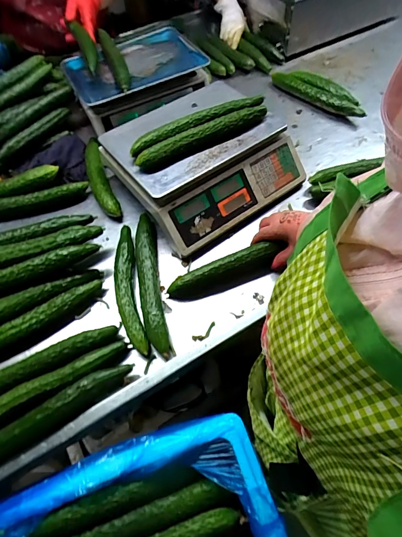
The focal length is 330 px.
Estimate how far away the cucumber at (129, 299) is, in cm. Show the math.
Edges: (123, 226), (144, 357)
Actual size ~ 23.4 cm
Apparent size = sqrt((144 - 123)**2 + (357 - 226)**2) = 133 px
Depth = focal length * actual size / apparent size = 330 * 23.4 / 133 = 58.1 cm
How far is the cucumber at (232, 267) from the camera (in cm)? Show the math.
Edges: (168, 295), (285, 246)
Actual size ~ 22.3 cm
Apparent size = sqrt((285 - 168)**2 + (295 - 246)**2) = 127 px
Depth = focal length * actual size / apparent size = 330 * 22.3 / 127 = 57.9 cm
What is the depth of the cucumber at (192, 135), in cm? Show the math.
Edges: (135, 165), (266, 109)
Actual size ~ 26.9 cm
Apparent size = sqrt((266 - 135)**2 + (165 - 109)**2) = 142 px
Depth = focal length * actual size / apparent size = 330 * 26.9 / 142 = 62.5 cm
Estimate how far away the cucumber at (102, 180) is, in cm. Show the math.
Edges: (89, 139), (118, 220)
Actual size ~ 18.6 cm
Apparent size = sqrt((118 - 89)**2 + (220 - 139)**2) = 86 px
Depth = focal length * actual size / apparent size = 330 * 18.6 / 86 = 71.4 cm
